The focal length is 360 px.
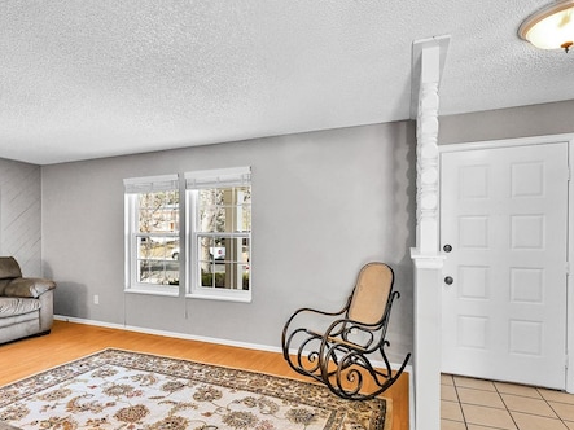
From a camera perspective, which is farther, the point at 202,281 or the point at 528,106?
the point at 202,281

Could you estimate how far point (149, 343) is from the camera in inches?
156

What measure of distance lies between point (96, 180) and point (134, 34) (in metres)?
3.42

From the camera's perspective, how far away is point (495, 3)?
185 centimetres

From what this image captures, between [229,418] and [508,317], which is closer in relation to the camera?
[229,418]

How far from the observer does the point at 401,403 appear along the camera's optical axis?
9.02 feet

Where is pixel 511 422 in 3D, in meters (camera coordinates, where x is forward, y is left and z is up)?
(2.48, -1.48, -1.40)

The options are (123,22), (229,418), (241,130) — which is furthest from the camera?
(241,130)

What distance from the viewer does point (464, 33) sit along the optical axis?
2.10 metres

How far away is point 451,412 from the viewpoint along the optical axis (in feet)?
8.54

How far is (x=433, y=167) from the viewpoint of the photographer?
7.05 ft

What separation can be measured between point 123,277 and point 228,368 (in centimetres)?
219

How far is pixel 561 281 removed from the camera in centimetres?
303

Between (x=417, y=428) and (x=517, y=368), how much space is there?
5.21 feet

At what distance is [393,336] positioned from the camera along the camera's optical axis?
345 cm

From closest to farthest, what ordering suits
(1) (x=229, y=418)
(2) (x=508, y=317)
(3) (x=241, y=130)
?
(1) (x=229, y=418)
(2) (x=508, y=317)
(3) (x=241, y=130)

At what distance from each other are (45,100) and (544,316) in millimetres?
4334

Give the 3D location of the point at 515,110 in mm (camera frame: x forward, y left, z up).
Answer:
(3222, -1852, 843)

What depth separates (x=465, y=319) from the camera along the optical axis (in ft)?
10.6

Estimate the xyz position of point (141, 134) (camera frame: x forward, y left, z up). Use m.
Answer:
(3.74, 1.53, 0.84)

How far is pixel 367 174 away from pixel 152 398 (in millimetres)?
2707

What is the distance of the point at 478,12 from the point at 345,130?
1.82m

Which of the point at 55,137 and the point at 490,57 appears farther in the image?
the point at 55,137
